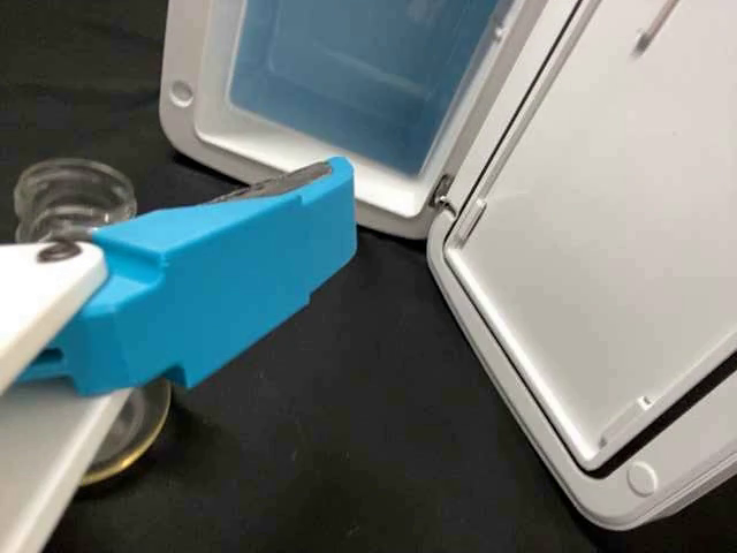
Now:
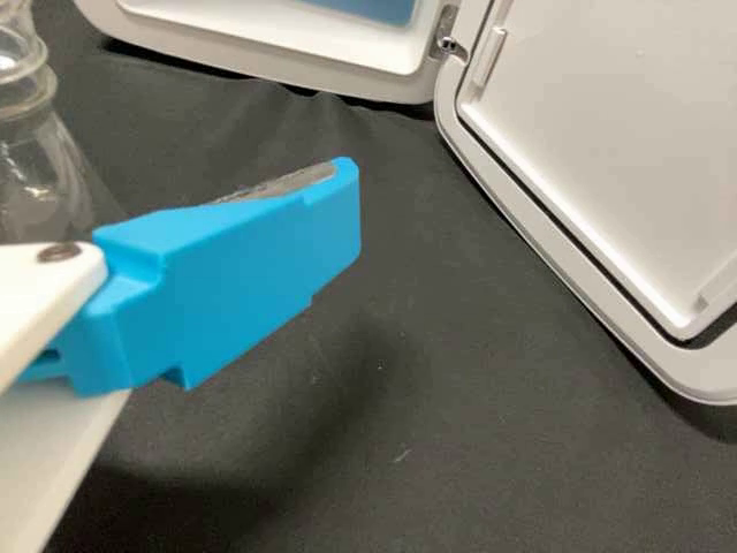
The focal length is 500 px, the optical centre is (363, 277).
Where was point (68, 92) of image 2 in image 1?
[141, 193]
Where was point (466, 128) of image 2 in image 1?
[449, 267]
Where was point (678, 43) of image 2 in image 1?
[599, 246]
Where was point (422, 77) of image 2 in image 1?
[421, 220]
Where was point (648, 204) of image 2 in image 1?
[572, 358]
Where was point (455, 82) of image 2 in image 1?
[445, 231]
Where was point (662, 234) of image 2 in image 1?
[580, 383]
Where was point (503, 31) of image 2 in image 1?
[484, 204]
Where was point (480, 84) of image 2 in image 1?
[463, 237]
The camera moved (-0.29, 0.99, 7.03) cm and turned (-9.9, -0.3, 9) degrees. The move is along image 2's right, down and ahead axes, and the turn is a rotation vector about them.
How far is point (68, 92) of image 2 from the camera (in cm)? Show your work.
In image 1: (141, 193)
Lens distortion: small
Without the rotation = (141, 193) rotated by (9.9, 0.3, -9) degrees = (118, 139)
Parallax in x = 118 - 68 = 50 px
Pixels from centre = 118 - 363 = -245 px
Depth = (focal length * move right - pixels from centre * move ahead) / parallax = (500 * (-0.29) - (-245) * 7.03) / 50 = (-145 - (-1722.35)) / 50 = 1577.35 / 50 = 31.5 cm
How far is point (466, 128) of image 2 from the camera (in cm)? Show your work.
In image 1: (449, 267)
Lens distortion: small
Without the rotation = (449, 267) rotated by (9.9, 0.3, -9) degrees = (444, 166)
Parallax in y = 166 - 128 = 38 px
Pixels from centre = 166 - 277 = -111 px
Depth = (focal length * move down - pixels from centre * move ahead) / parallax = (500 * 0.99 - (-111) * 7.03) / 38 = (495 - (-780.33)) / 38 = 1275.33 / 38 = 33.6 cm
